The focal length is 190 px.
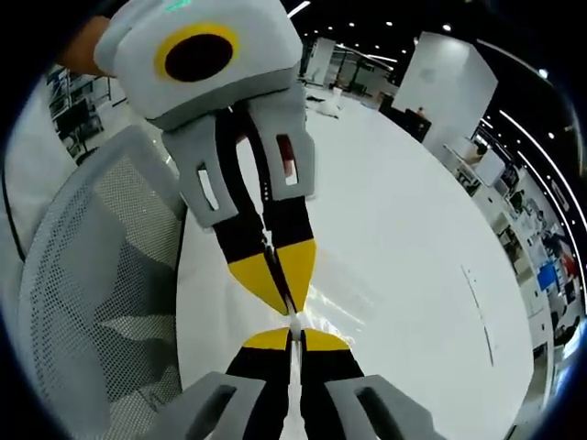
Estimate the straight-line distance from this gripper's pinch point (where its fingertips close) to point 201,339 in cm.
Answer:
13.5

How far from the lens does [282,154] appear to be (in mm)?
96

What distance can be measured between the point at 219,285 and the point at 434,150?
2.71m

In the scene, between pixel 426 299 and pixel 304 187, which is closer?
pixel 304 187

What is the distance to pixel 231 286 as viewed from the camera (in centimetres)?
22.0

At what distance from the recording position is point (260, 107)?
0.273 ft

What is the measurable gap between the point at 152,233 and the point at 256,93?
0.23 meters

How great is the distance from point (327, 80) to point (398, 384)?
6.32m

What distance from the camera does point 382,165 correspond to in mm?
529

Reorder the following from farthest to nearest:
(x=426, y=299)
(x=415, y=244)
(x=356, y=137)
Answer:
(x=356, y=137), (x=415, y=244), (x=426, y=299)

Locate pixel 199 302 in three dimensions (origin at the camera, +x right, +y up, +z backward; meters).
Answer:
(-0.110, -0.079, -0.197)

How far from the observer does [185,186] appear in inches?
3.64

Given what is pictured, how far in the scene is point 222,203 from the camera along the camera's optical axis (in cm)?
9.6

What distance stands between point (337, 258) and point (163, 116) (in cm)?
26.7

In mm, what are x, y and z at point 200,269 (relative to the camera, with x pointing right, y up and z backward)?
(-118, -44, -221)

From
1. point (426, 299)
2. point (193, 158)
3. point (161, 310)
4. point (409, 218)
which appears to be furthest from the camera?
point (409, 218)

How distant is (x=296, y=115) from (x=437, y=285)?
381 mm

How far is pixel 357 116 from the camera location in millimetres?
888

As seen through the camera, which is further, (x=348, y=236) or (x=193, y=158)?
(x=348, y=236)

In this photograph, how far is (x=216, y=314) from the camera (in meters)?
0.19

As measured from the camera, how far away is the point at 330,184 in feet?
1.28

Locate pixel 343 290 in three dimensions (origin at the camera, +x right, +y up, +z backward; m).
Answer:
(0.067, -0.075, -0.250)

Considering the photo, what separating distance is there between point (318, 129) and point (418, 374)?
699 mm

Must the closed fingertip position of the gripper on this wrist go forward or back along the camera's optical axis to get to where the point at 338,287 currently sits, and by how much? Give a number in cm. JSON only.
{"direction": "forward", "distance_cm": 12.4}

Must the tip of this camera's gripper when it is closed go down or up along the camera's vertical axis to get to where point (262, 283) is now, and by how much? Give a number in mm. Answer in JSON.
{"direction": "up", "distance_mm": 28}

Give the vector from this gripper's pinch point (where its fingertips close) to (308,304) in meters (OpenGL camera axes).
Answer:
(0.006, -0.031, -0.100)
